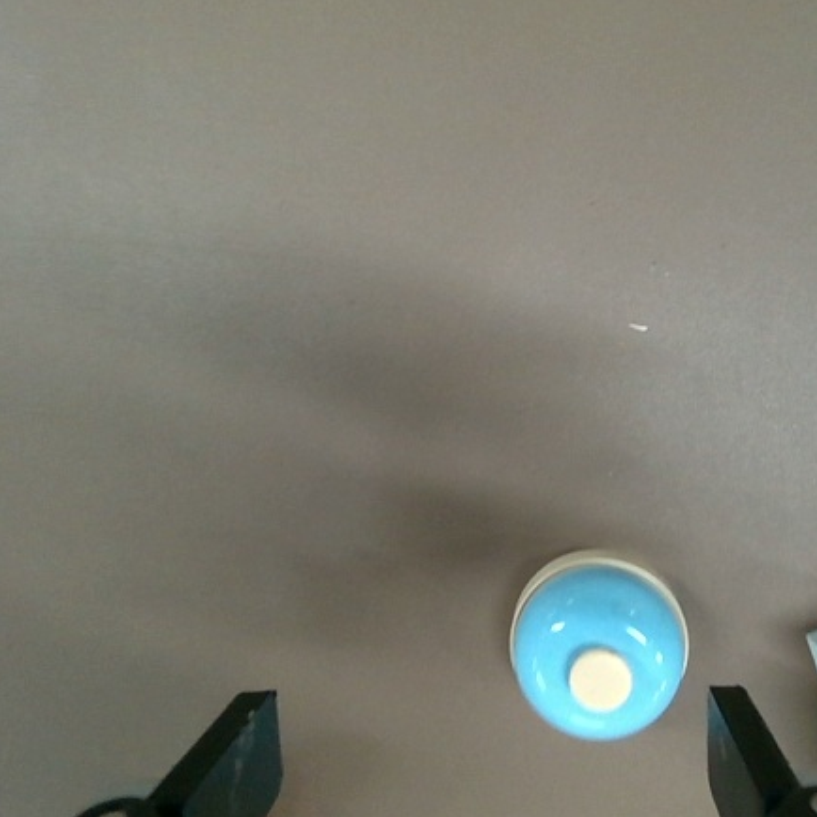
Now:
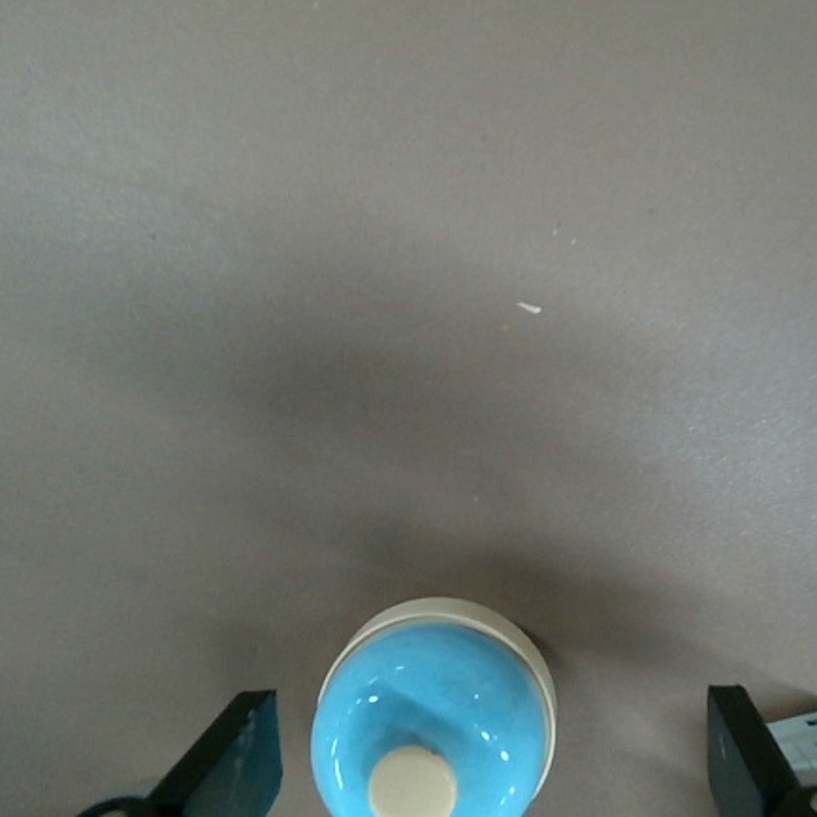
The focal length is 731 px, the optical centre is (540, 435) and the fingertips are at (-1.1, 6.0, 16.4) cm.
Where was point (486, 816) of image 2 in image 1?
[652, 696]
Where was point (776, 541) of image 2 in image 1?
out of view
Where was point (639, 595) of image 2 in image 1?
[737, 533]
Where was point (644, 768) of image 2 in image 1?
[754, 662]
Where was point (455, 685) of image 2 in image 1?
[617, 606]
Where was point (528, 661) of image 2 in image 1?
[660, 586]
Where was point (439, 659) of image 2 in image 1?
[602, 590]
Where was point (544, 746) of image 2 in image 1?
[683, 647]
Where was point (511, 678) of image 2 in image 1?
[652, 599]
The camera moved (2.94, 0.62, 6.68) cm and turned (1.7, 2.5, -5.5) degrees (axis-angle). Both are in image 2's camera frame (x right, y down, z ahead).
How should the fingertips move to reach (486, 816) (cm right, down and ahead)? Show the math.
Match in image 1: (652, 696)
Lens distortion: small
Without the rotation = (652, 696) rotated by (-1.7, -2.5, 5.5) degrees = (594, 727)
Shift in x = 594 − 486 = 108 px
Pixels from centre = 594 − 540 = 54 px
Depth = (focal length × move right − pixels from centre × move ahead) / shift = (731 × 2.94 − 54 × 6.68) / 108 = (2149.14 − 360.72) / 108 = 1788.42 / 108 = 16.6 cm
Right of the camera = (x − centre x) × depth / focal length = (486 − 540) × 16.6 / 731 = -1.2 cm
Down from the camera = (y − centre y) × depth / focal length = (816 − 435) × 16.6 / 731 = 8.7 cm
Offset = (right, down, depth) − fingertips = (-1.2, 8.7, 16.6) − (-1.1, 6.0, 16.4) = (-0.1, 2.7, 0.2) cm
Would closing now pinch that exact spot? no
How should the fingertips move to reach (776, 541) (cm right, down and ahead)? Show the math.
Match in image 1: out of view, so can't triangulate
Depth ≈ 19.5 cm
Right of the camera = (x − centre x) × depth / focal length = (776 − 540) × 19.5 / 731 = 6.3 cm
Down from the camera = (y − centre y) × depth / focal length = (541 − 435) × 19.5 / 731 = 2.8 cm
Offset = (right, down, depth) − fingertips = (6.3, 2.8, 19.5) − (-1.1, 6.0, 16.4) = (7.4, -3.2, 3.1) cm
Would closing now pinch that exact spot? no
